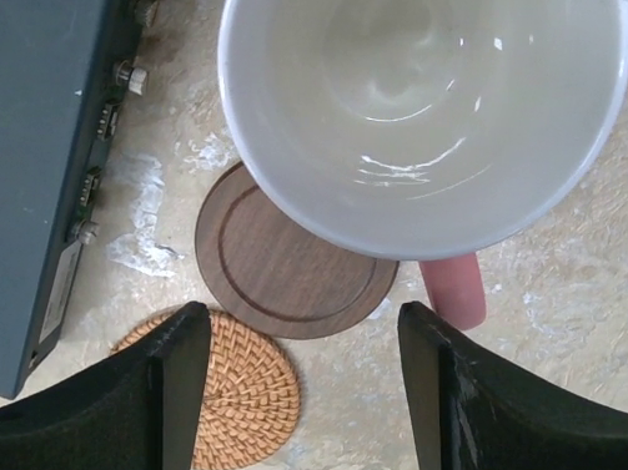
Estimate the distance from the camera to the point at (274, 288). I'd say 25 centimetres.
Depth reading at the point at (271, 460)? Looks like 29 centimetres.
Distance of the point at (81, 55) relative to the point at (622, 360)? About 26 centimetres.
